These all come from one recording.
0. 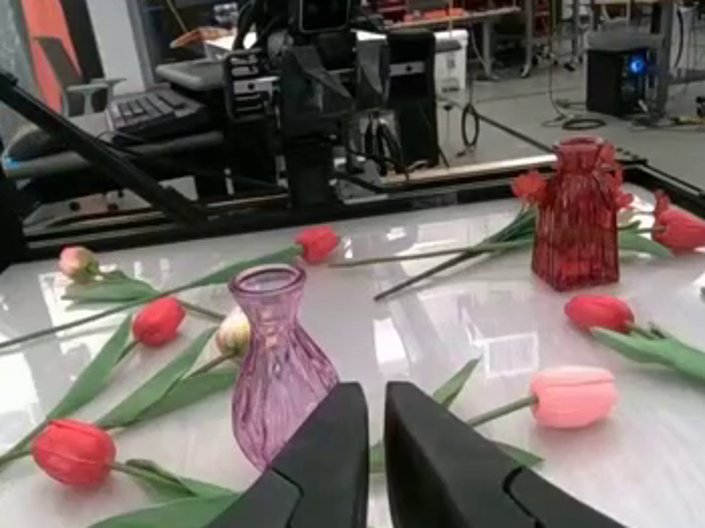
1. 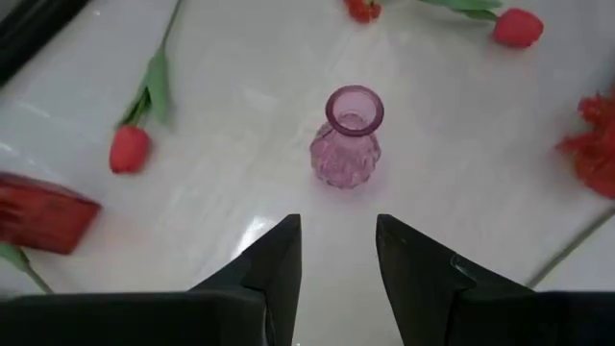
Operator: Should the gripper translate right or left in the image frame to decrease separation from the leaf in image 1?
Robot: left
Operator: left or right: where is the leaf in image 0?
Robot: left
